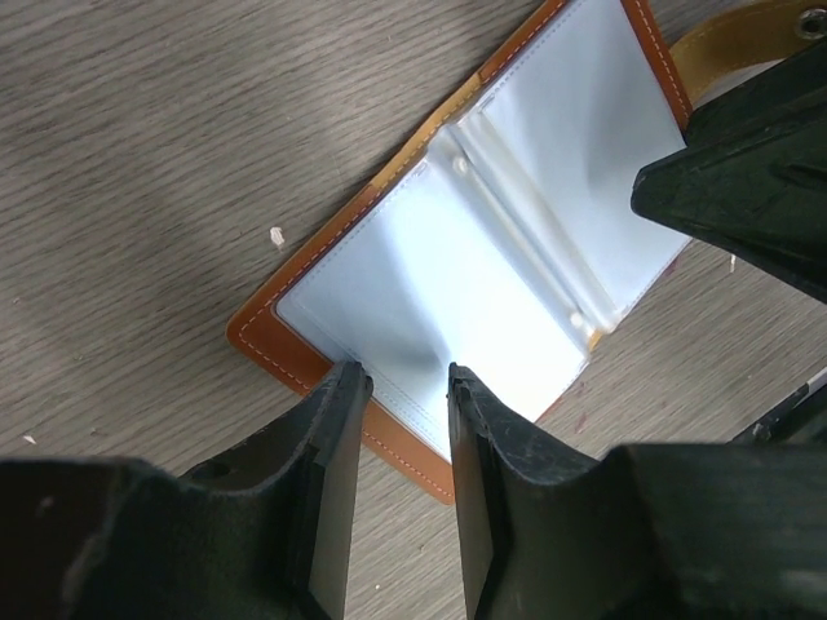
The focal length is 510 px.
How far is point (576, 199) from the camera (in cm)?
15.9
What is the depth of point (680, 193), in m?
0.13
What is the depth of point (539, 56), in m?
0.14
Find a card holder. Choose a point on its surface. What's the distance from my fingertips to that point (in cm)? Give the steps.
Where the fingertips would meet: at (403, 375), depth ≈ 14.9 cm
Card holder: at (495, 251), depth ≈ 15.4 cm
Ahead = object depth - fingertip depth = 15.4 - 14.9 = 0.5 cm
Right of the fingertips ≈ 2.8 cm
Down from the fingertips ≈ -3.7 cm
Distance = sqrt(ahead^2 + right^2 + down^2) = sqrt(0.5^2 + 2.8^2 + (-3.7)^2) = 4.7 cm
